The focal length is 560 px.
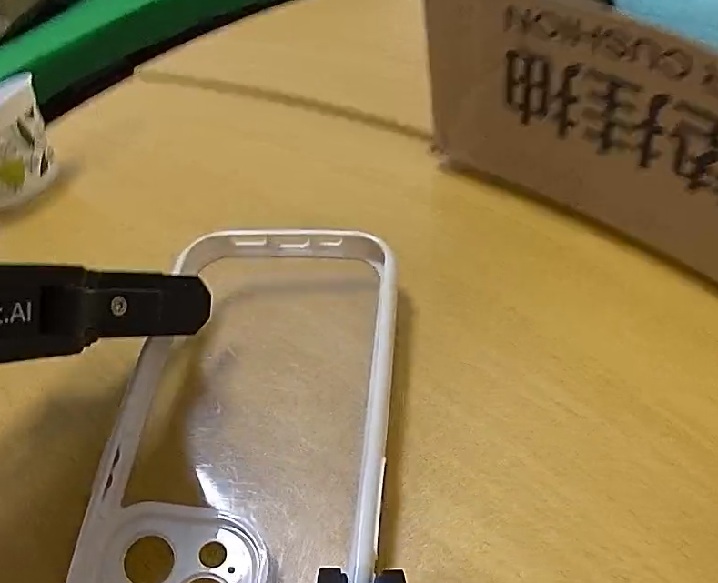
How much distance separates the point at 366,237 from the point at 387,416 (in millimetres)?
70

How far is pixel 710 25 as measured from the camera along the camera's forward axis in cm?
23.9

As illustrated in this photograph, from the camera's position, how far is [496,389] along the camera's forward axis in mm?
156

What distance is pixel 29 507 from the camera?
0.479ft

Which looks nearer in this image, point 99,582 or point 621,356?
point 99,582

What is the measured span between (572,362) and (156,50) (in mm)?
982

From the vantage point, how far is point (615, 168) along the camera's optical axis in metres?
0.190

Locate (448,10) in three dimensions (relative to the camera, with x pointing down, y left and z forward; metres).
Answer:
(-0.113, -0.034, 0.199)

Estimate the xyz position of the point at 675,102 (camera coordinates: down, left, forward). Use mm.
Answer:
(-70, -102, 158)

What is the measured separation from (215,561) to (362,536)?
0.042 metres

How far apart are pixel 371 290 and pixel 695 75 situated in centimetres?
13.4

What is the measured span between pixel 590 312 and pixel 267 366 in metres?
0.106

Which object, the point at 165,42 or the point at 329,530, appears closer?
the point at 329,530

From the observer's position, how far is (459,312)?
0.181 m

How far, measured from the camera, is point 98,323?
14.2 cm

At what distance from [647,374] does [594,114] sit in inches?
3.72

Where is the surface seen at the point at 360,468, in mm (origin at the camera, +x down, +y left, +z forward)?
(47, -1, 144)

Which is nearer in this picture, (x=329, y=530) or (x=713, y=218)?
(x=329, y=530)

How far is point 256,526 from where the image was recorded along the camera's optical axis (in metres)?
0.135

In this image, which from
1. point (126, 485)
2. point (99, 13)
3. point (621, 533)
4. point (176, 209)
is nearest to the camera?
point (621, 533)

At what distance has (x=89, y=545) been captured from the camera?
0.128 m

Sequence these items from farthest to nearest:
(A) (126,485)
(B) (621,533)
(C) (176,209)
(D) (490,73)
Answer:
(C) (176,209), (D) (490,73), (A) (126,485), (B) (621,533)

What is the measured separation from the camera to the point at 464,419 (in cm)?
15.0
